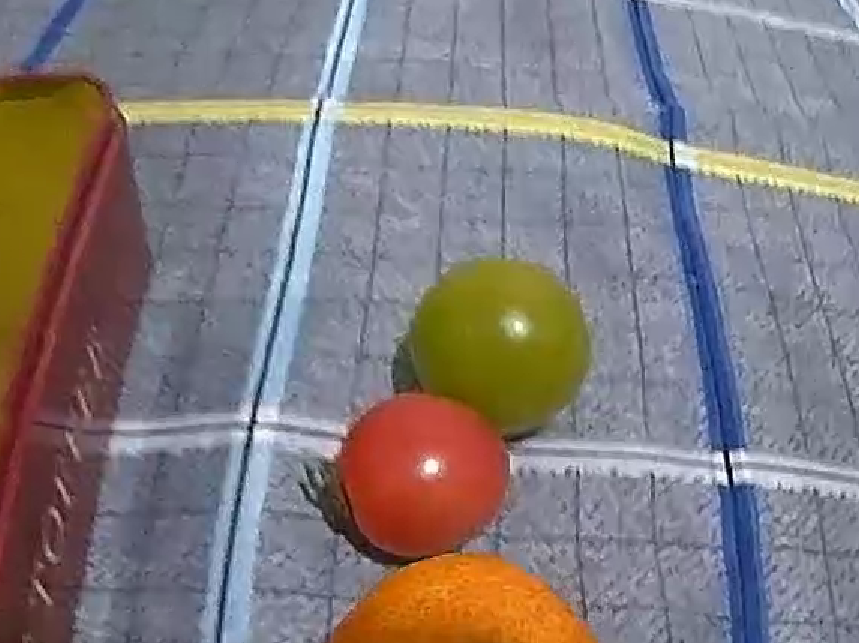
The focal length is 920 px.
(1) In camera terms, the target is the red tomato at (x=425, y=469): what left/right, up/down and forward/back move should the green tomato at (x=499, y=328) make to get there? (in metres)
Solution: Left by 0.014m; down by 0.027m; back by 0.012m
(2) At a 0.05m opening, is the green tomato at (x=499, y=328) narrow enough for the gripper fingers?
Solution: Yes
